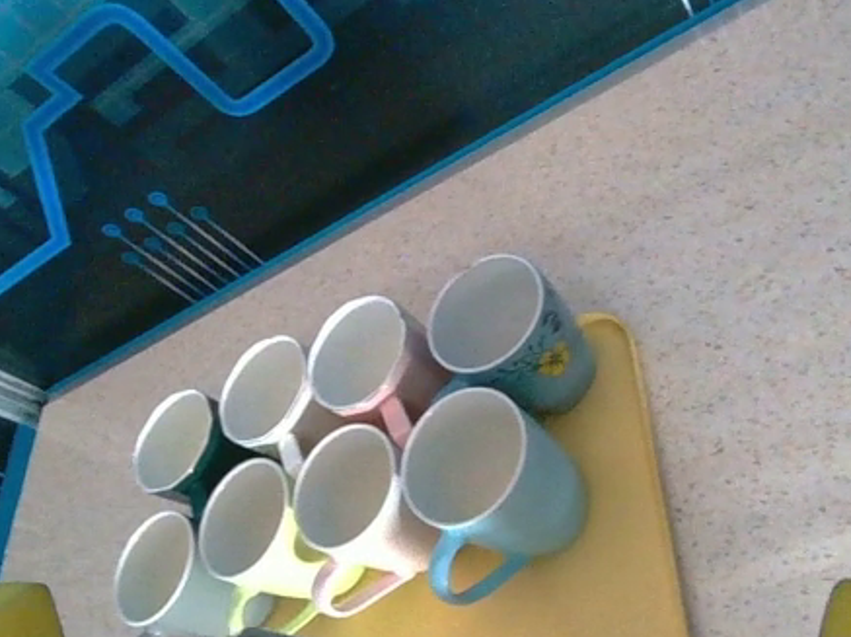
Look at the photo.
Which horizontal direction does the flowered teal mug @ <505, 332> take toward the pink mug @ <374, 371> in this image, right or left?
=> left
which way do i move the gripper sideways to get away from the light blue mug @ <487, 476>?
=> left
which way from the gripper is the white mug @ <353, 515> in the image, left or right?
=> left
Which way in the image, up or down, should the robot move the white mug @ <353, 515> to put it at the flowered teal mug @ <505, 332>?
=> up
